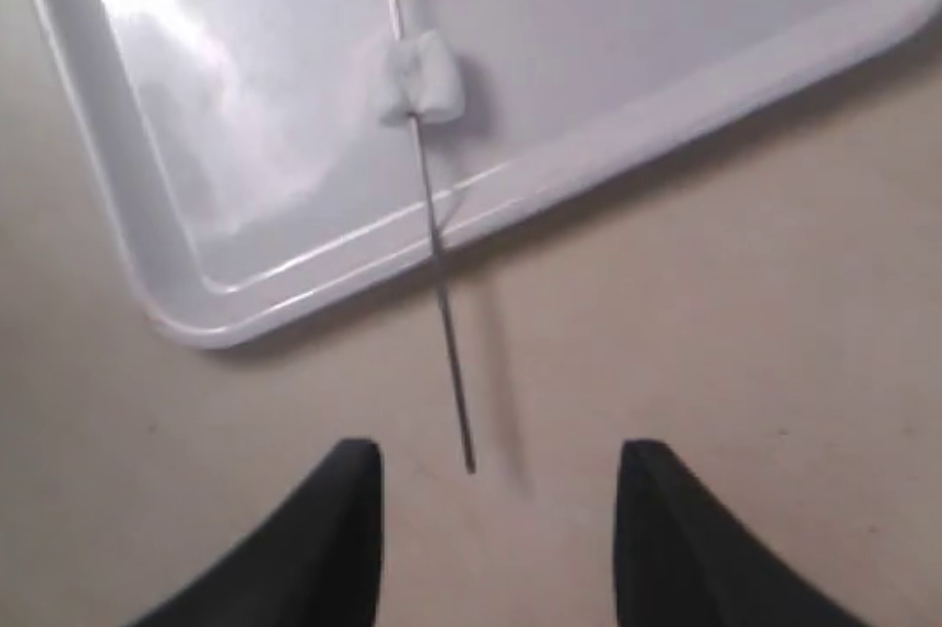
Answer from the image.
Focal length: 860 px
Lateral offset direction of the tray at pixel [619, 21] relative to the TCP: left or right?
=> Right
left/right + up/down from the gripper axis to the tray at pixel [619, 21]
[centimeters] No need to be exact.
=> Right: 4 cm, up: 5 cm
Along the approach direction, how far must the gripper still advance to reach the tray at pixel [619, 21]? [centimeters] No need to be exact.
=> About 16 cm
